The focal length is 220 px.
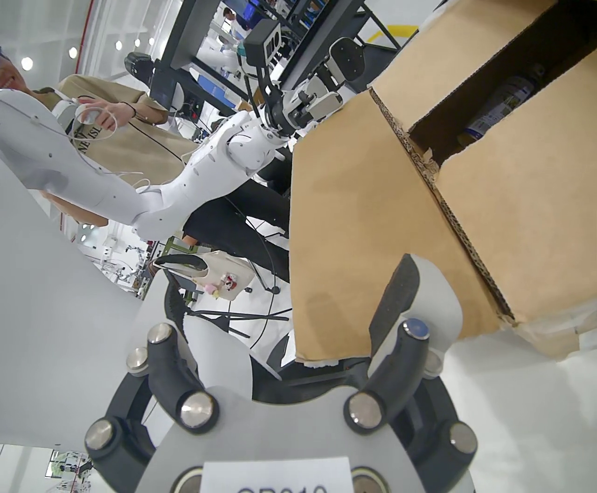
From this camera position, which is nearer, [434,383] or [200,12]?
[434,383]

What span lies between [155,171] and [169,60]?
0.326 metres

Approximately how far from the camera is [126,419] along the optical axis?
0.066 m

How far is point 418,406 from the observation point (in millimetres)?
75

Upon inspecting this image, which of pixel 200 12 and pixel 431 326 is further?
pixel 200 12

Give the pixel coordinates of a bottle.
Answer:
[502, 100]

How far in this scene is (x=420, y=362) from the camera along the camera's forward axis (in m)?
0.063

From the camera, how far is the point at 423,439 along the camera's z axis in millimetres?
67

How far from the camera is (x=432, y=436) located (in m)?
0.064

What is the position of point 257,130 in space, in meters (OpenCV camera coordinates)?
(-0.066, -0.211, 0.415)

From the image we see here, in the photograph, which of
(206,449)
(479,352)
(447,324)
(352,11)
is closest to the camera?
(206,449)

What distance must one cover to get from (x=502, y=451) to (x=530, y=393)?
0.059 metres

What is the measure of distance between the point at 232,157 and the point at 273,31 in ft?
0.740

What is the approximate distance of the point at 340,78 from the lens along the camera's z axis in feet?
1.140

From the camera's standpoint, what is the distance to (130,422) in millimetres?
66

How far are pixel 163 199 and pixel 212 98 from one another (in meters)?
0.331

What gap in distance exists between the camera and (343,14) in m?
0.542

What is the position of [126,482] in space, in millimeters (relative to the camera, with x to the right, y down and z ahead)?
(-44, 62, 54)
